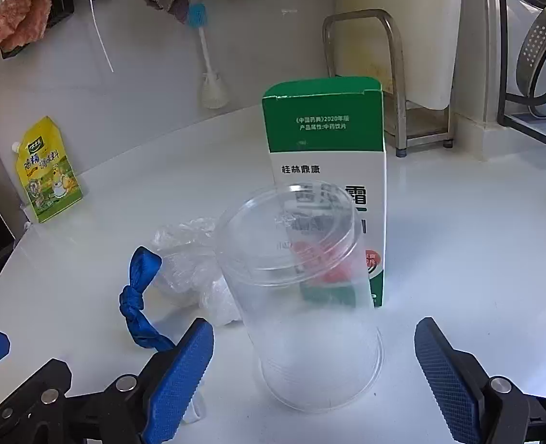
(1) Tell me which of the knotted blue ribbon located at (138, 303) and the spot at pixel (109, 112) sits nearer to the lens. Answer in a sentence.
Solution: Depth-wise, of the knotted blue ribbon located at (138, 303) and the spot at pixel (109, 112), the nearer is the knotted blue ribbon located at (138, 303).
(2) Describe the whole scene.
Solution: A clear cup stands on a white counter in front of a green and white box with Chinese writing. A knotted blue ribbon and a crumpled piece of clear plastic lie to the left, with a yellow packet further back. Metal racks stand near the wall, and dark gripper fingers reach in from the bottom of the view.
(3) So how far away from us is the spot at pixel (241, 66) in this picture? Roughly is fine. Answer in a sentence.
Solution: From the viewpoint of this photo, the spot at pixel (241, 66) is 43 cm away.
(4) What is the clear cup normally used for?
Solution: It is normally used for holding drinks.
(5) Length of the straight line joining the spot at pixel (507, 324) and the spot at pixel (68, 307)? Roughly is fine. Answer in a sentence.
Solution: Between the spot at pixel (507, 324) and the spot at pixel (68, 307), the distance is 36 cm.
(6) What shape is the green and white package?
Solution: An upright rectangular box
